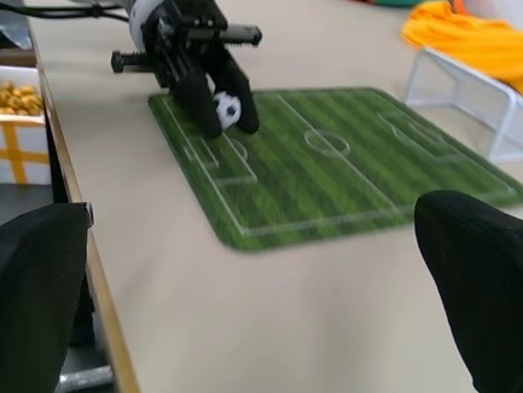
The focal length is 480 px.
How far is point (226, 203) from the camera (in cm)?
28.3
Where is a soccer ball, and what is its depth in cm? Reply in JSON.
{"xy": [228, 105], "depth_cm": 32.0}
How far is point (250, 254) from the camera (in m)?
0.249
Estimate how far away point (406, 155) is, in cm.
36.7
